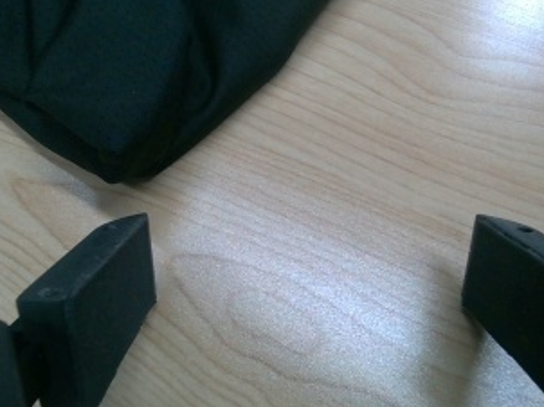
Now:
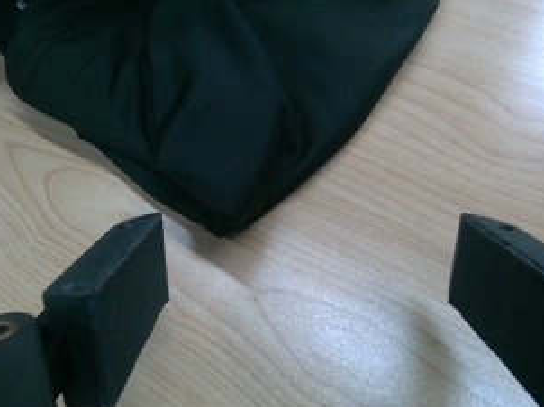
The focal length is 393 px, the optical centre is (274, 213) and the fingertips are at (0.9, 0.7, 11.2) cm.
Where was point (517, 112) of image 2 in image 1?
[459, 48]
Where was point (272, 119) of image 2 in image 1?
[177, 53]
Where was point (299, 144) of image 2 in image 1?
[208, 82]
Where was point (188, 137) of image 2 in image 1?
[70, 64]
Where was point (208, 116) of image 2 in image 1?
[95, 40]
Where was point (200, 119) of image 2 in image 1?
[86, 44]
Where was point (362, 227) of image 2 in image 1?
[291, 179]
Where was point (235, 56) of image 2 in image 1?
out of view
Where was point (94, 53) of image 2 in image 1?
out of view
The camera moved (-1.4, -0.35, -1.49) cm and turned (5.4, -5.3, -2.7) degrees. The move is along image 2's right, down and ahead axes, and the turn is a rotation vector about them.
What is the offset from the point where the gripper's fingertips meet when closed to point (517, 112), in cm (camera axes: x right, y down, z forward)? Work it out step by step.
Match in image 1: (459, 48)
Lens distortion: small
Without the rotation = (459, 48) rotated by (-5.4, 5.3, 2.7) degrees = (505, 93)
Parallax in y = 93 - 112 = -19 px
Pixels from centre = 93 - 213 = -120 px
Depth = (focal length · move down - pixels from centre · move ahead) / parallax = (393 · (-0.35) - (-120) · (-1.49)) / (-19) = (-137.55 - 178.8) / (-19) = -316.35 / (-19) = 16.7 cm
Right of the camera = (x - centre x) · depth / focal length = (517 - 274) · 16.7 / 393 = 10.3 cm
Down from the camera = (y - centre y) · depth / focal length = (112 - 213) · 16.7 / 393 = -4.3 cm
From the fingertips = (right, down, depth) - fingertips = (10.3, -4.3, 16.7) - (0.9, 0.7, 11.2) = (9.4, -5.0, 5.5) cm
If I closed now, would that point be between the fingertips? no
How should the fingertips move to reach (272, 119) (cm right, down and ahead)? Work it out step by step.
Match in image 1: (177, 53)
Lens distortion: small
Without the rotation = (177, 53) rotated by (-5.4, 5.3, 2.7) degrees = (224, 94)
Parallax in x = 224 - 272 = -48 px
Pixels from centre = 224 - 274 = -50 px
Depth = (focal length · move right - pixels from centre · move ahead) / parallax = (393 · (-1.4) - (-50) · (-1.49)) / (-48) = (-550.2 - 74.5) / (-48) = -624.7 / (-48) = 13.0 cm
Right of the camera = (x - centre x) · depth / focal length = (272 - 274) · 13.0 / 393 = -0.1 cm
Down from the camera = (y - centre y) · depth / focal length = (119 - 213) · 13.0 / 393 = -3.1 cm
From the fingertips = (right, down, depth) - fingertips = (-0.1, -3.1, 13.0) - (0.9, 0.7, 11.2) = (-1.0, -3.8, 1.8) cm
If I closed now, would that point be between the fingertips? no
